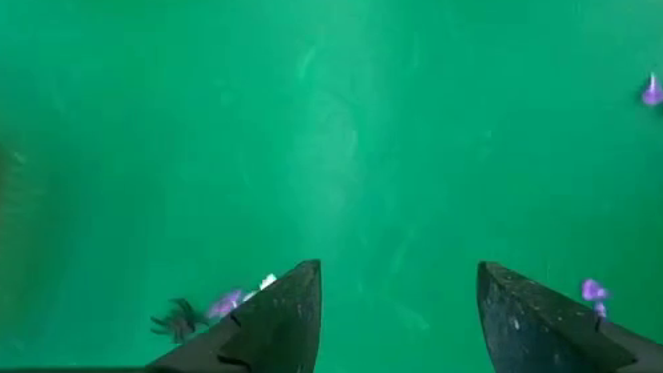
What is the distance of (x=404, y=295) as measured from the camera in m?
0.29

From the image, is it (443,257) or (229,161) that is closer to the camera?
(229,161)

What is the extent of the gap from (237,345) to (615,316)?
0.38m

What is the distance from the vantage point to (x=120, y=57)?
0.818 ft

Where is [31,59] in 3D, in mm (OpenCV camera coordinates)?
(-158, -67, 240)

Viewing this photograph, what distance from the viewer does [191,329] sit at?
0.26 metres

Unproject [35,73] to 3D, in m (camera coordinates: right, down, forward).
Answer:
(-0.156, -0.059, 0.240)

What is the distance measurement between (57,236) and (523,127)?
0.31 metres

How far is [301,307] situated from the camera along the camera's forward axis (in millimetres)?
81

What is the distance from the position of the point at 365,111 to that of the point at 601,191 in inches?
8.09

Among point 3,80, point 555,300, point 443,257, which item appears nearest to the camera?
point 555,300

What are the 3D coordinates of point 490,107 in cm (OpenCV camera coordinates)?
(11.4, -5.7, 30.4)

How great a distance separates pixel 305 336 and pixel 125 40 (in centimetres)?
22.6

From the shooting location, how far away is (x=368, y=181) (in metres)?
0.28

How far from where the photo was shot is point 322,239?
0.28 meters

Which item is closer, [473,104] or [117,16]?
[117,16]

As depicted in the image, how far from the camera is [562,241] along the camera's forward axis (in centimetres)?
32.2

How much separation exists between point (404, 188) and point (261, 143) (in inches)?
3.86

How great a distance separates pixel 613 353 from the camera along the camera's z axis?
58 mm

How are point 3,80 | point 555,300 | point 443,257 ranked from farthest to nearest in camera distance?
point 443,257, point 3,80, point 555,300

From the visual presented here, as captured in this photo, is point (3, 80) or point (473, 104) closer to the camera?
point (3, 80)

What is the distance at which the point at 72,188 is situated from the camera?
245mm

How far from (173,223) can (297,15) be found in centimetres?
14.6
